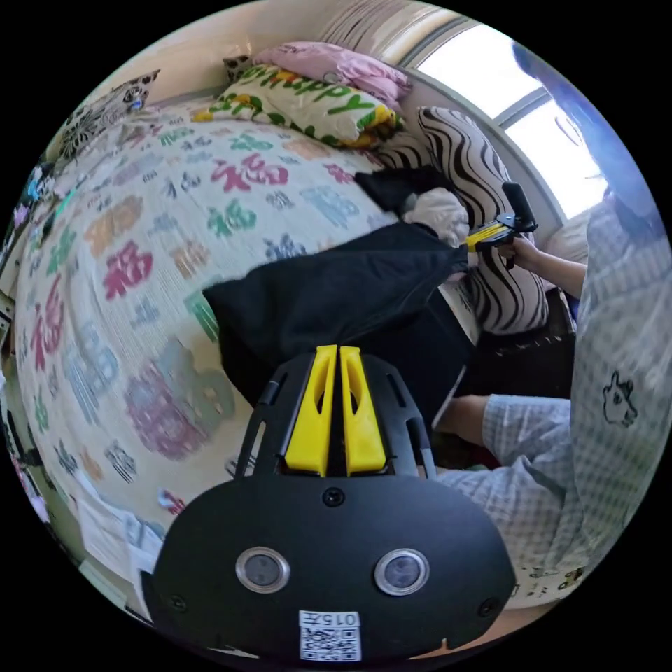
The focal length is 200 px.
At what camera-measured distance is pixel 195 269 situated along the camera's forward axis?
0.33 metres

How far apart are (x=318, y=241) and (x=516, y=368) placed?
36.59 inches

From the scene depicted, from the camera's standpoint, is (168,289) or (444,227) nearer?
(168,289)

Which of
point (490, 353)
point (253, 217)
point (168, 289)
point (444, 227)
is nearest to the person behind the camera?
point (168, 289)

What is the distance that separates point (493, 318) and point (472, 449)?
84.1 centimetres

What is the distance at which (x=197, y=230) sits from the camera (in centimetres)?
34.0

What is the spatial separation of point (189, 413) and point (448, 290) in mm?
850

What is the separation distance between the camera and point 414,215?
0.59m

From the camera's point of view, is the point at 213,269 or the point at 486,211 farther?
the point at 486,211

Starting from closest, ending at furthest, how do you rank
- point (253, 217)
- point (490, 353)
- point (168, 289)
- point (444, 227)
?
point (168, 289) < point (253, 217) < point (444, 227) < point (490, 353)

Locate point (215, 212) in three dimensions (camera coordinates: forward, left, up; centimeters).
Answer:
(36.4, 30.6, 32.3)

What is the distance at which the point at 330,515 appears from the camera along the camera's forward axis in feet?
0.14

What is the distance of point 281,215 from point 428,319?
495 millimetres

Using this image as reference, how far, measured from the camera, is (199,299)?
1.056 feet

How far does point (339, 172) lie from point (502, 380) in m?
1.12

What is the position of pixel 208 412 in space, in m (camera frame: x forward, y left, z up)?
(0.291, 0.231, -0.122)

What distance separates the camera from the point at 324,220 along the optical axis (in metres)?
0.49

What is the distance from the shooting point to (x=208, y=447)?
0.28 metres

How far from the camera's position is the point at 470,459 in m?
0.90

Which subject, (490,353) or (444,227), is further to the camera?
(490,353)

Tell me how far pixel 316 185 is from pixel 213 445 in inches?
29.46

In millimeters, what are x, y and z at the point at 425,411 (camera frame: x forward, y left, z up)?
(480, -229, -183)

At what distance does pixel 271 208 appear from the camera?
1.400ft
